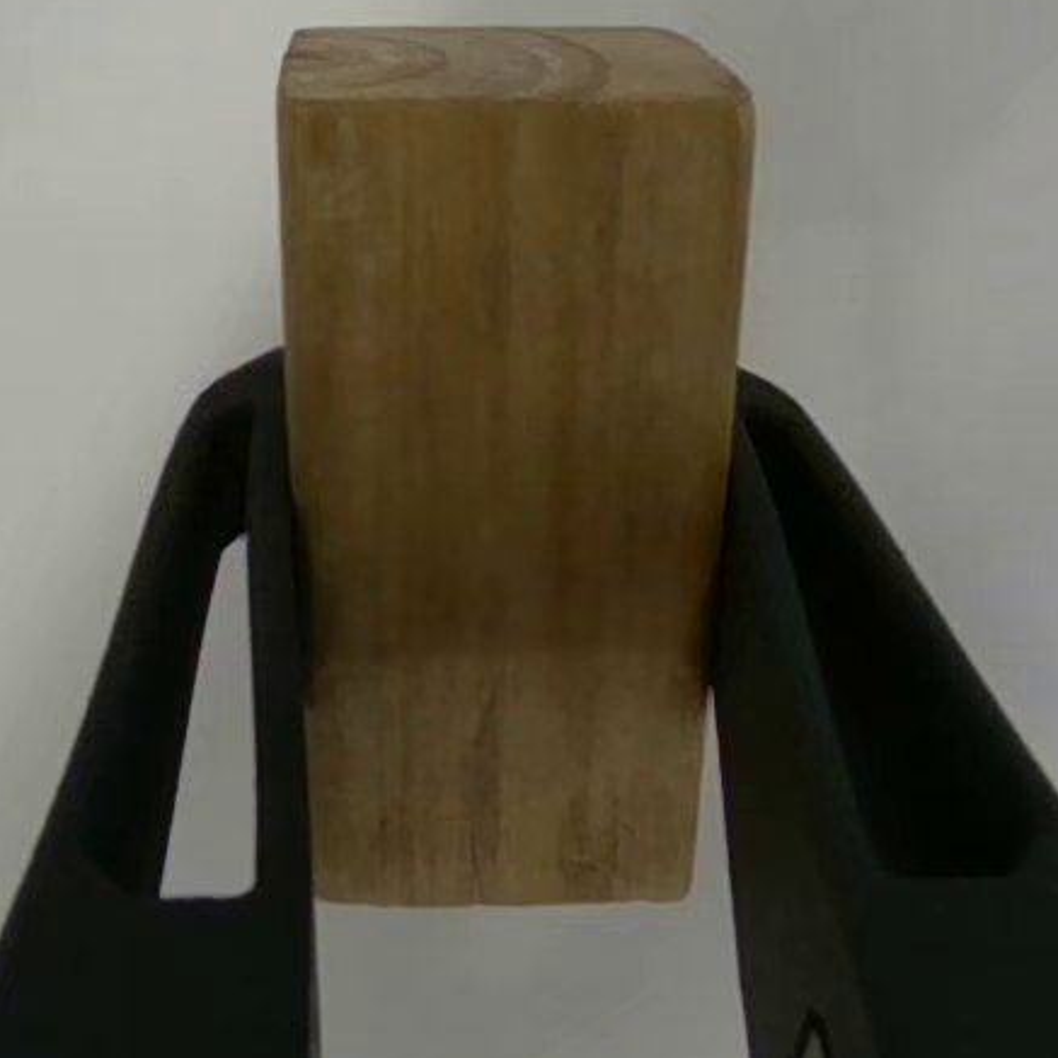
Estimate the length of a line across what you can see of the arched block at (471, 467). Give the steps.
Real size ~ 2.8 cm
Edges: (291, 467), (729, 467)
Size in pixels = 729 - 291 = 438 px
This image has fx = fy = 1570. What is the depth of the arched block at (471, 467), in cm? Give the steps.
Depth = focal length * real size / size in pixels = 1570 * 2.8 / 438 = 10.0 cm
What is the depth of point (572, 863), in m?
0.114
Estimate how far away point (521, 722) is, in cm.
10.9
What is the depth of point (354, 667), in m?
0.107
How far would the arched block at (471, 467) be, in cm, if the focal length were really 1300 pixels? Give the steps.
Depth = focal length * real size / size in pixels = 1300 * 2.8 / 438 = 8.3 cm
